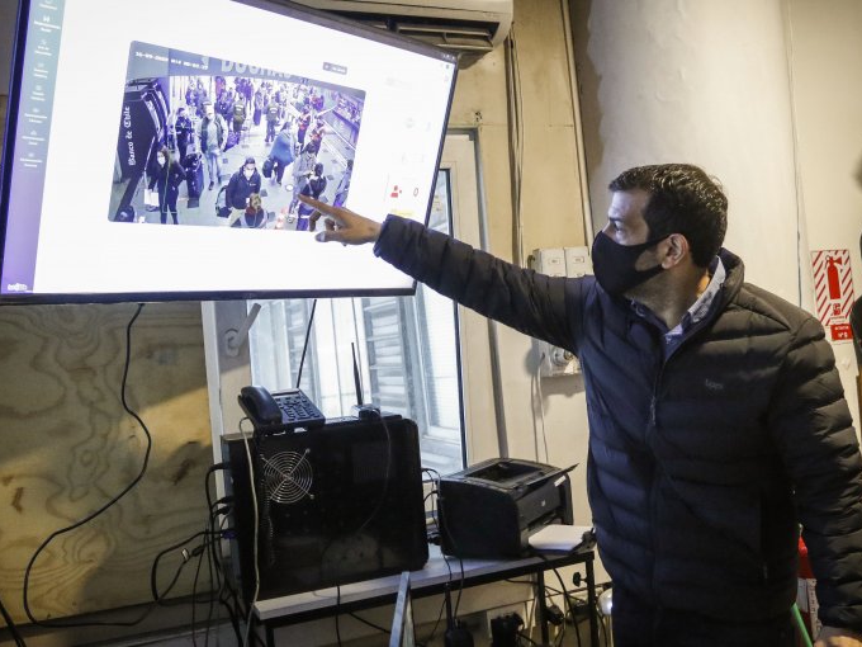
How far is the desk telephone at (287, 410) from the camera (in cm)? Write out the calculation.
Edge pixels: (240, 408), (318, 408)
True size parallel to the image plane ≈ 18.7 cm
Size in the image = 318 - 240 = 78 px
Focal length ≈ 680 px
Distance from the camera = focal length · true size / size in the image = 680 · 18.7 / 78 = 163.0 cm
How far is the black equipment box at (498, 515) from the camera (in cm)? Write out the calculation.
Edge pixels: (437, 506), (570, 506)
True size parallel to the image plane ≈ 35.5 cm
Size in the image = 570 - 437 = 133 px
Distance from the camera = focal length · true size / size in the image = 680 · 35.5 / 133 = 181.5 cm
